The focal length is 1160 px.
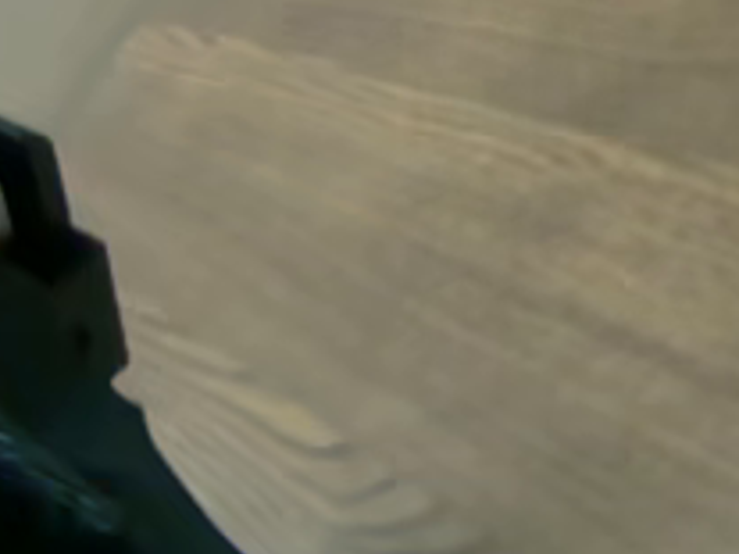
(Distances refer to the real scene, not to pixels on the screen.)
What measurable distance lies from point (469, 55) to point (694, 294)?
0.218 meters

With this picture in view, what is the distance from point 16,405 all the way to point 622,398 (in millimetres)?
284

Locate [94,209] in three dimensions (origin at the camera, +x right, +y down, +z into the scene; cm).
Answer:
(-16.3, -4.1, 76.7)

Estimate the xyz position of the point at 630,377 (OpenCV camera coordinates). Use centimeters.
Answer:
(9.3, 3.6, 40.3)

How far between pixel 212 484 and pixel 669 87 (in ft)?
0.875

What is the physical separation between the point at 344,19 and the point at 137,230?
171 mm

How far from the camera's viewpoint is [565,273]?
0.451 m

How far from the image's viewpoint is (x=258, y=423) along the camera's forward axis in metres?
0.538

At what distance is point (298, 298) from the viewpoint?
569mm

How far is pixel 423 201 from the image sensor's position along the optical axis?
1.772 ft

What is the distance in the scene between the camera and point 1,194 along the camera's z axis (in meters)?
0.182

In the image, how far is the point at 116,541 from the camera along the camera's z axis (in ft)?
0.469

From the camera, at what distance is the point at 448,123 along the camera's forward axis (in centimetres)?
55.8

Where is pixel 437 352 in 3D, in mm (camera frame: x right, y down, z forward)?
(30, 31, 480)

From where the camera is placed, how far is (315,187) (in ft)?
1.993

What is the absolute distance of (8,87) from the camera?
0.847 metres

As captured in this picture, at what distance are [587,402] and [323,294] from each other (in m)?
0.178
